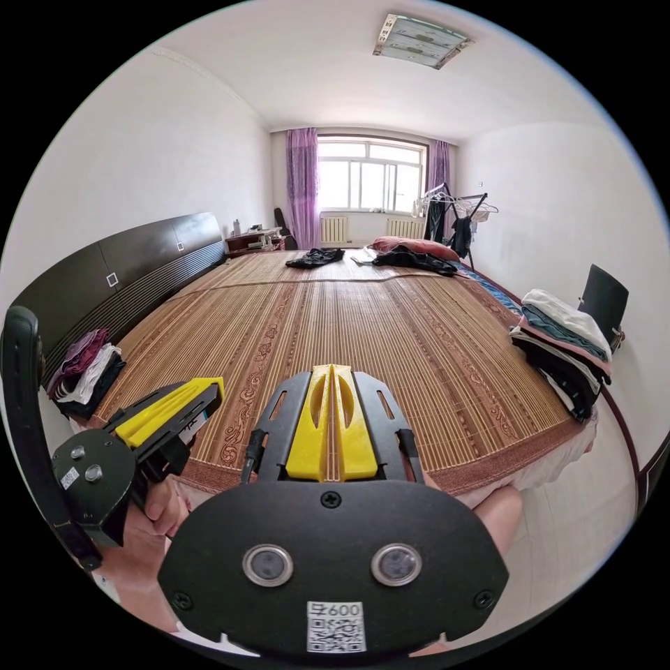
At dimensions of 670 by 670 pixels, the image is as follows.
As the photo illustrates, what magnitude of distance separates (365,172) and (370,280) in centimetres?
494.5

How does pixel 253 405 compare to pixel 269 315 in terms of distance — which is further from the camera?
pixel 269 315

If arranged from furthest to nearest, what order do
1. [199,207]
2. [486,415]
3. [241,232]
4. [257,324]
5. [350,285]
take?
[241,232], [199,207], [350,285], [257,324], [486,415]

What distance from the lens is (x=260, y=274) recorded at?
1531 mm

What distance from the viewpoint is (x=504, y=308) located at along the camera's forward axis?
102.2cm

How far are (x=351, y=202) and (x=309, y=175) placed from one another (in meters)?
1.345

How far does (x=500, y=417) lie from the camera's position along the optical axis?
0.441 meters

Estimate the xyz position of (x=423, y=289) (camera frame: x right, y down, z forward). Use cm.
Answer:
(57.6, -34.0, 117.1)

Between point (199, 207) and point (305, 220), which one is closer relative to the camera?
point (199, 207)

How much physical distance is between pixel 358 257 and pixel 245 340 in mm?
1490

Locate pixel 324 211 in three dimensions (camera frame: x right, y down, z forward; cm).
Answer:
(-28.6, -348.9, 458.6)

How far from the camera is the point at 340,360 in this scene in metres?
0.719

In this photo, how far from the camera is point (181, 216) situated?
1504mm

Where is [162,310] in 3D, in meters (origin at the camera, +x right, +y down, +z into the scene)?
(-1.344, -0.241, 1.168)

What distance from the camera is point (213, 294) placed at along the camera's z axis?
4.157ft

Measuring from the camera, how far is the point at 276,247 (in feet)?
10.013

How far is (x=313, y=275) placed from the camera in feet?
4.796

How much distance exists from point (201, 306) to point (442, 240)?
412.0 cm

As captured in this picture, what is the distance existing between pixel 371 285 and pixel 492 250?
13.038 feet

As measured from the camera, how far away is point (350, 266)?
163.3 centimetres

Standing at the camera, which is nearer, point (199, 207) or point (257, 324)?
point (257, 324)

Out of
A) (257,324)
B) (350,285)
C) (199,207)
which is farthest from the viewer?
(199,207)

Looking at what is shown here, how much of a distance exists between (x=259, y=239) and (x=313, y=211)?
2657 millimetres
